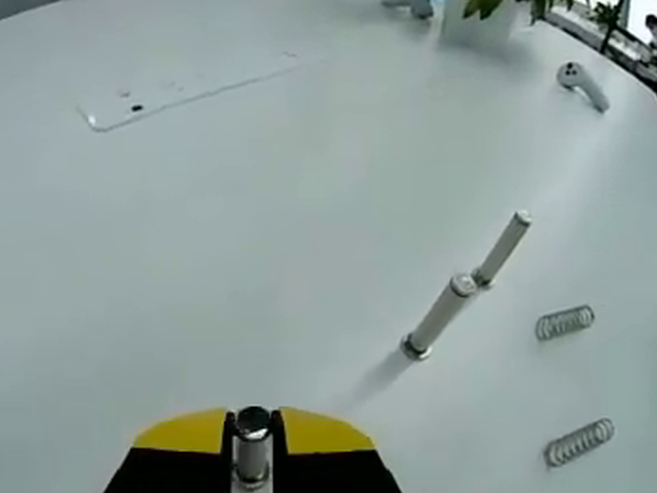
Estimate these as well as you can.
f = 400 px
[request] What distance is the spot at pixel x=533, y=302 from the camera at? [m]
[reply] About 0.248 m from the camera.
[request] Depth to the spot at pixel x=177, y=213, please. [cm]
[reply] Approximately 24.1 cm.
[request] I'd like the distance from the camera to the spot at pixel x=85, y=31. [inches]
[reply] The depth is 18.1 in.
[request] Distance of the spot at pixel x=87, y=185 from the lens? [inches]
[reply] It's 9.5 in away.
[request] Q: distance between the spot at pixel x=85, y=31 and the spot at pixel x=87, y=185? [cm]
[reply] My estimate is 41.1 cm.
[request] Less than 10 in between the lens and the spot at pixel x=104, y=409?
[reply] yes
